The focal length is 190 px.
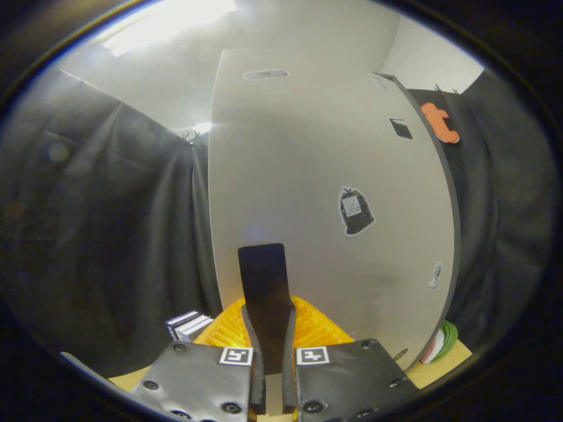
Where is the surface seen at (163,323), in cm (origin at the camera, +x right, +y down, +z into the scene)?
(-49.5, 53.8, 56.0)

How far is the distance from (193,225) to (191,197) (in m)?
0.188

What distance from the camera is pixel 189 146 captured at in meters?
1.024

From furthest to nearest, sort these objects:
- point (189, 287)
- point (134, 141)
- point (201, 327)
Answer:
point (189, 287) > point (134, 141) > point (201, 327)

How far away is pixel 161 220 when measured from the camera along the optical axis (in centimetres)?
74.4

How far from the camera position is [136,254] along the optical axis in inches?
22.78

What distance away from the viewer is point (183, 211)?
90.4cm

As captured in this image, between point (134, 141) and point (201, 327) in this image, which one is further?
point (134, 141)

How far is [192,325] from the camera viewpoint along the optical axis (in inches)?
18.19

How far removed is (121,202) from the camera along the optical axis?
0.556m

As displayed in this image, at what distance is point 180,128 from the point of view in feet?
3.322

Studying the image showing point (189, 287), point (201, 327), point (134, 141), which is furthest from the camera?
point (189, 287)

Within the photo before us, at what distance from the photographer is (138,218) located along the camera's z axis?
0.626m

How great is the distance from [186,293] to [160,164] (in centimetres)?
72.6

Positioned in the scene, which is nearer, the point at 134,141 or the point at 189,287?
the point at 134,141

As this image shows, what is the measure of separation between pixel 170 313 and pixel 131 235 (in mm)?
418

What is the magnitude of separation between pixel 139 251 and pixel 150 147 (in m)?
0.553

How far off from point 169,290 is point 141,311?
182mm

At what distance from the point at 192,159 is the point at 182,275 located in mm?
763

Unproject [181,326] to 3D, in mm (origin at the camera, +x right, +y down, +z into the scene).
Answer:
(-316, 417, 439)

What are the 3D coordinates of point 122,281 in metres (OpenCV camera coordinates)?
(-0.597, 0.294, 0.486)

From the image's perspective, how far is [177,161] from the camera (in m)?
0.910
